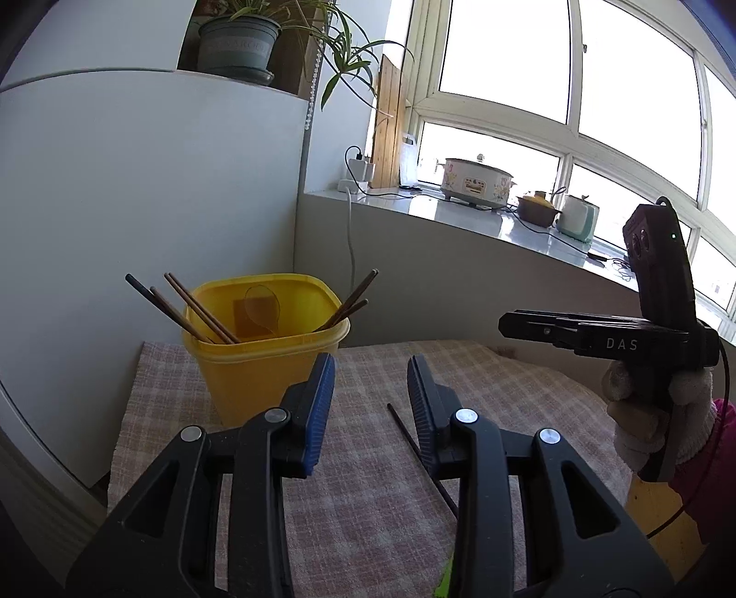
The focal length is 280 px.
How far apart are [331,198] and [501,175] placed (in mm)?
625

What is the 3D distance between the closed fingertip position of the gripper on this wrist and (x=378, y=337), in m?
0.485

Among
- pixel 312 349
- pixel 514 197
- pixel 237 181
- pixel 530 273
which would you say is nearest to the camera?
pixel 312 349

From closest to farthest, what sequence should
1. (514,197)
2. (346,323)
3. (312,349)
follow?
(312,349) < (346,323) < (514,197)

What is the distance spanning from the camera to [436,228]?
1.602 feet

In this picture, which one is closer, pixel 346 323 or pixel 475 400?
pixel 346 323

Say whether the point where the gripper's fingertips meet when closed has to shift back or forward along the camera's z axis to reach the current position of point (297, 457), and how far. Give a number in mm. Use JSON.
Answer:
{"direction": "back", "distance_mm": 67}

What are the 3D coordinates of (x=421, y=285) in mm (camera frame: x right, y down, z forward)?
(100, -9, 535)

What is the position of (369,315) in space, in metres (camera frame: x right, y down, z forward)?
(0.000, 0.052, 0.601)

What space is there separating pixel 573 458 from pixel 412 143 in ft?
4.109

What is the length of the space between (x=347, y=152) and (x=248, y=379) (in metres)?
0.610

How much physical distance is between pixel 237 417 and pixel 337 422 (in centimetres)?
11.9

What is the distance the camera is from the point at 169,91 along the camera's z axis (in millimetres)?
214

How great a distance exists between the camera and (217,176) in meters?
0.352

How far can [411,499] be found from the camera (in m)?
0.219

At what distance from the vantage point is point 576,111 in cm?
77.1

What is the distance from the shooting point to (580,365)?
45.4 centimetres

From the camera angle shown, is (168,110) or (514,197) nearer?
(168,110)

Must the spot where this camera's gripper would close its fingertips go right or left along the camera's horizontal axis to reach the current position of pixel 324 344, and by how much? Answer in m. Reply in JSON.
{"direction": "left", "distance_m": 0.035}

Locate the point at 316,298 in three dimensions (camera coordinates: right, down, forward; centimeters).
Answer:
(-5.6, 0.8, 29.8)

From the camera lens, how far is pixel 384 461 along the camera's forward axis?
258 mm

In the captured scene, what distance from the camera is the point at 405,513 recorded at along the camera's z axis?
0.204 m

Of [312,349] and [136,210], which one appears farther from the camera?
[136,210]

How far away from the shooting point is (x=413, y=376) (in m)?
0.103

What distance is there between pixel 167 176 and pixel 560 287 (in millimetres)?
645

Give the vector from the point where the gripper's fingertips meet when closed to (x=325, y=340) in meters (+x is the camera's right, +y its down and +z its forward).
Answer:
(-0.034, 0.004, 0.089)

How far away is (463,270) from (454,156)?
2.797 feet
